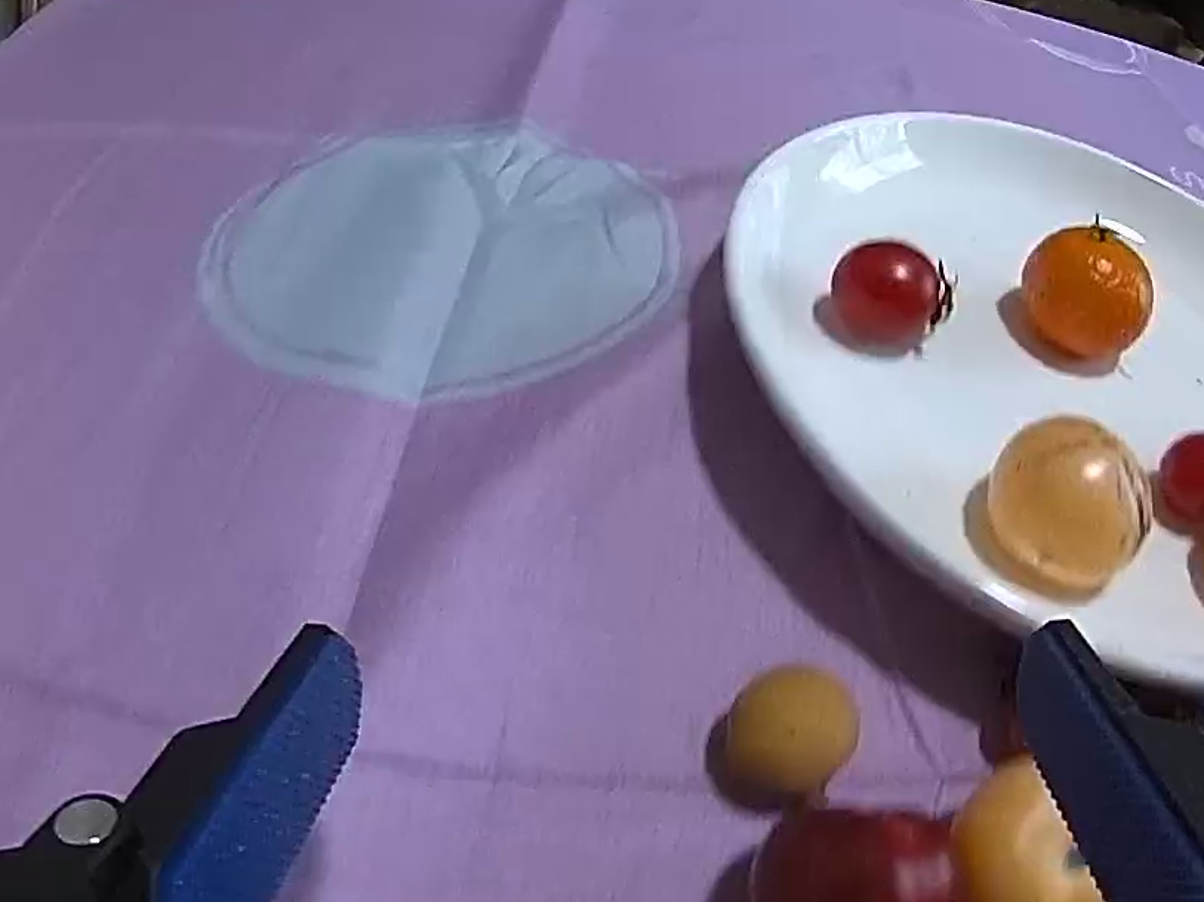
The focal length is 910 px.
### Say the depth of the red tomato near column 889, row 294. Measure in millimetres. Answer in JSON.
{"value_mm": 274}

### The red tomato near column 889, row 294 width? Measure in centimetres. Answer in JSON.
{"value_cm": 3.9}

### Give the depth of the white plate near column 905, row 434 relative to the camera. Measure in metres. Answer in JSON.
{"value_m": 0.263}

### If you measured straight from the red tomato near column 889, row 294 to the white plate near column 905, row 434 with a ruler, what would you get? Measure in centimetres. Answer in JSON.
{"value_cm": 4.4}

